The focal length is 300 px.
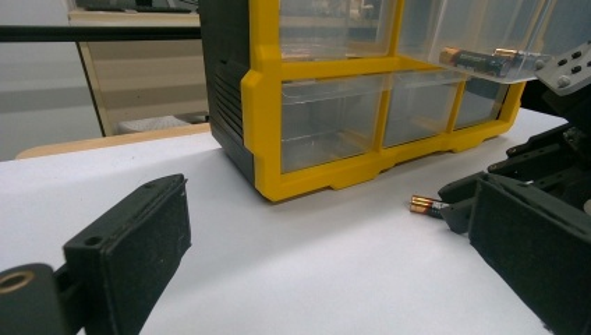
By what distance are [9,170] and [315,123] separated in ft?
1.046

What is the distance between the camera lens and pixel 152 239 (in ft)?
0.243

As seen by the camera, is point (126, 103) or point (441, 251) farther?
point (126, 103)

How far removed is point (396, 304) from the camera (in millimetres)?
185

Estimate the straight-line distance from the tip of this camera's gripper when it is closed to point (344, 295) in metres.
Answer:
0.108

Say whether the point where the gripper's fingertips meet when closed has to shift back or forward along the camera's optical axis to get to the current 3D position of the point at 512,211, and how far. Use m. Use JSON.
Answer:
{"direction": "back", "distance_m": 0.037}

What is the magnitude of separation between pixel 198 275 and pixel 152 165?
0.586 ft

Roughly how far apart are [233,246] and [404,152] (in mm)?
214

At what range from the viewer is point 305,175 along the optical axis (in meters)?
0.276

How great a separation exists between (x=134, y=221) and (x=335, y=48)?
0.219 m

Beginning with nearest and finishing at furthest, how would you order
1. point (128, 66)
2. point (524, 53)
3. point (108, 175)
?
point (524, 53) → point (108, 175) → point (128, 66)

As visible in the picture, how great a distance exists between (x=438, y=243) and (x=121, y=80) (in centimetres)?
127.0

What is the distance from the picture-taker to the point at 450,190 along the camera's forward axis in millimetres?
263

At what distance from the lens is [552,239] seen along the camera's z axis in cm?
6.6

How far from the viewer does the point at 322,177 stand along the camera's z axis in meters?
0.281

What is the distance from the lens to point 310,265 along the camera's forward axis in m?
0.212

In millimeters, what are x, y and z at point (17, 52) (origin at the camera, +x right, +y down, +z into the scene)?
(-904, -374, 978)

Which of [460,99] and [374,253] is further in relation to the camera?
[460,99]

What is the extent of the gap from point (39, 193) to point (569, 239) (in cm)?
36.4

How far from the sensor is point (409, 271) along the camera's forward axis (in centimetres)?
20.8

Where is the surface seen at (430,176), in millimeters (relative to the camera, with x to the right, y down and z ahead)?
(145, 10, 326)

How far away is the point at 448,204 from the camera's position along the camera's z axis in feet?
0.863

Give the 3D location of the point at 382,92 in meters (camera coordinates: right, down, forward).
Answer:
(0.084, -0.072, 0.292)

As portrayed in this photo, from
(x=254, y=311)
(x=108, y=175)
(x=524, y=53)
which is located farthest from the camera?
(x=108, y=175)

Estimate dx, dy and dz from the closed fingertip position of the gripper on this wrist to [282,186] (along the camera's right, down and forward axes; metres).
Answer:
(-0.021, 0.008, 0.146)

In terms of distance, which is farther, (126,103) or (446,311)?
(126,103)

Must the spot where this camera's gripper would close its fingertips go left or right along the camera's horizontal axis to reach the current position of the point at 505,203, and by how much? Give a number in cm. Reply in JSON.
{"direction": "right", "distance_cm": 4.5}
